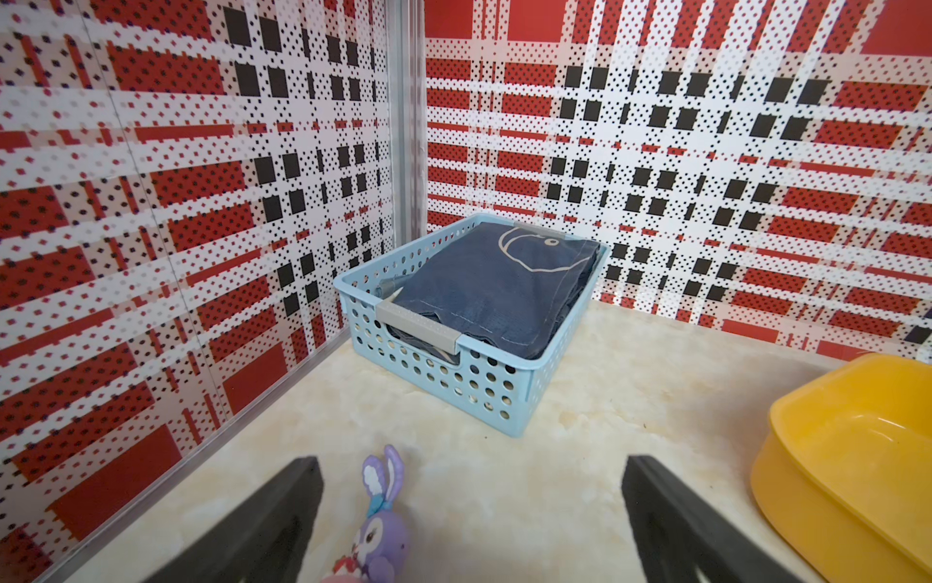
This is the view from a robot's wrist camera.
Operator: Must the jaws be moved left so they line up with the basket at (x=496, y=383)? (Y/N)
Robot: N
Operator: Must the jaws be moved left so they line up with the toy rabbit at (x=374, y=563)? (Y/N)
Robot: Y
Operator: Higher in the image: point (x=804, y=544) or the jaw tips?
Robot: The jaw tips.
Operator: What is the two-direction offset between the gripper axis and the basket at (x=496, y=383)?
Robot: Right by 2.0 centimeters; down by 8.4 centimeters.
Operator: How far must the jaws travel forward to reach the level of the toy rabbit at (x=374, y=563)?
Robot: Approximately 2.6 centimeters.
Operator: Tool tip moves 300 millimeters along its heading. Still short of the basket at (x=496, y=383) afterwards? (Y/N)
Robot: N
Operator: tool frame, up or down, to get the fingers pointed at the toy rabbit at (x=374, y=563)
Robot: Down.
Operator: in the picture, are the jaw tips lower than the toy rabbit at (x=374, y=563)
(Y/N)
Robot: N.
